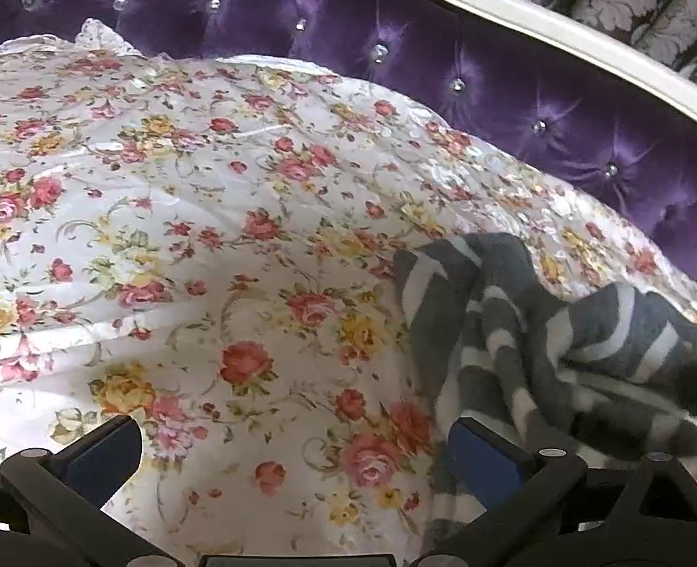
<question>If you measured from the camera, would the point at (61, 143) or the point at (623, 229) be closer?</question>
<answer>The point at (61, 143)</answer>
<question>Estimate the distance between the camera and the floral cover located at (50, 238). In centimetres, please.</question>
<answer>Around 23.4 cm</answer>
